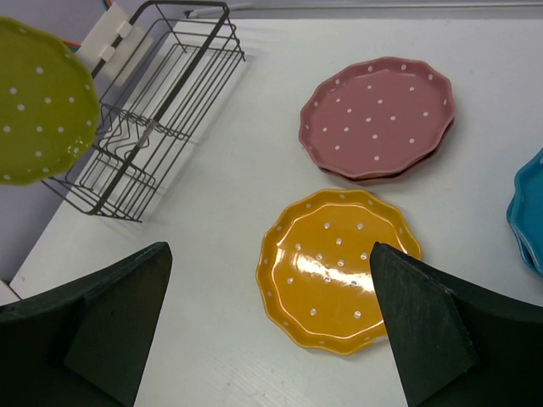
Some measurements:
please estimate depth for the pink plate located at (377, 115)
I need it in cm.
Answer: 44.6 centimetres
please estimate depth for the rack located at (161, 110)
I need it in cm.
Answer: 49.9 centimetres
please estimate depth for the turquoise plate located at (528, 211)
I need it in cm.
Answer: 31.4 centimetres
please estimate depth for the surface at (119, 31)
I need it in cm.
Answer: 64.4 centimetres
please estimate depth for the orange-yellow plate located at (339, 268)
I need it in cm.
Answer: 39.8 centimetres
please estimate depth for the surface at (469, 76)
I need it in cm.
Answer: 43.5 centimetres
